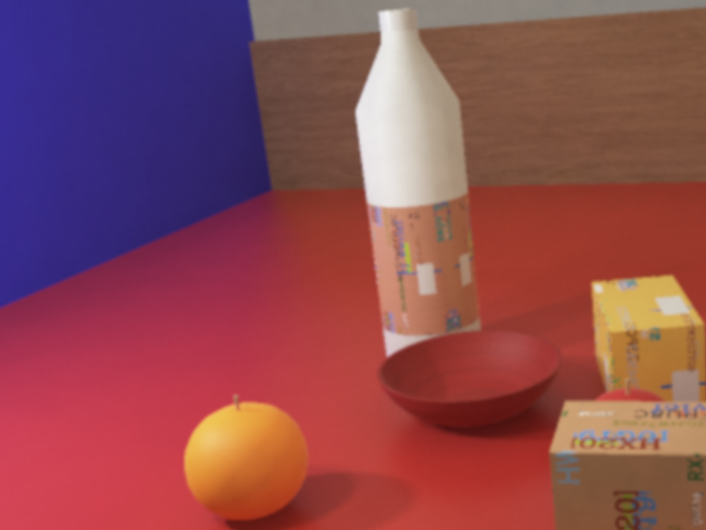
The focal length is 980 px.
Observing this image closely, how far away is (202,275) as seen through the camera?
50.94 inches

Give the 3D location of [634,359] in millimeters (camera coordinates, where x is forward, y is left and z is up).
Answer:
(706, -209, -70)

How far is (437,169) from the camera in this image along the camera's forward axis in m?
0.81

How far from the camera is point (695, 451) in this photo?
1.654 feet

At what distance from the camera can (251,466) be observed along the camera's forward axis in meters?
0.63

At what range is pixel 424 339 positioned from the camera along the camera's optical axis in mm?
846

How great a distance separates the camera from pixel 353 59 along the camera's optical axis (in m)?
1.67

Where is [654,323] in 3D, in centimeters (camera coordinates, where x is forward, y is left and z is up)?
(70.5, -22.4, -4.4)

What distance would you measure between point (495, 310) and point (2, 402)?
474 millimetres

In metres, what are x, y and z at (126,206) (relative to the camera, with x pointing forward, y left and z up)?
(1.465, 0.320, 0.084)

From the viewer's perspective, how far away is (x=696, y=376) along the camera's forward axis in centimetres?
70.4

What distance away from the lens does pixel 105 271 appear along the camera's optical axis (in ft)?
4.51

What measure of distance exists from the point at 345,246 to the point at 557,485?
83.5 centimetres

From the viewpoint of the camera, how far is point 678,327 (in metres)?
0.69
